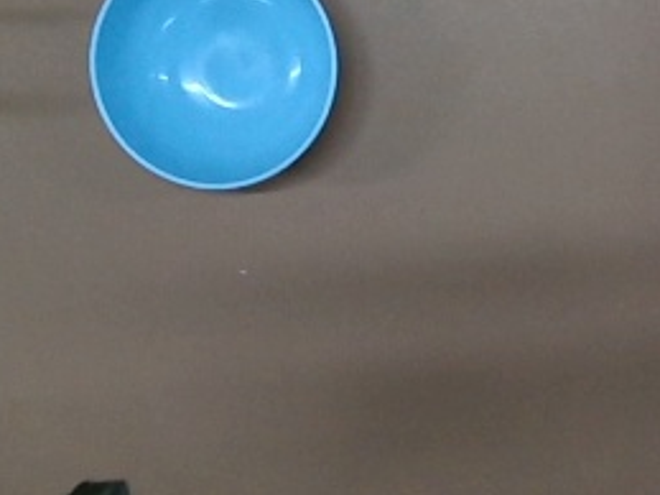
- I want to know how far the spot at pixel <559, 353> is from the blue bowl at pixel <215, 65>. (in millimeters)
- 263 mm
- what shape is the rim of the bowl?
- the rim of the bowl is round.
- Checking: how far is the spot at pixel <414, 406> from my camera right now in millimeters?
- 608 mm
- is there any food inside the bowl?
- no, the bowl is empty.
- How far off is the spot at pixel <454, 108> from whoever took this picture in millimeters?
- 570 mm
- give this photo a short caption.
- empty blue bowl on a brownish surface
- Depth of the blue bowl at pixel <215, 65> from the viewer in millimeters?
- 578 mm
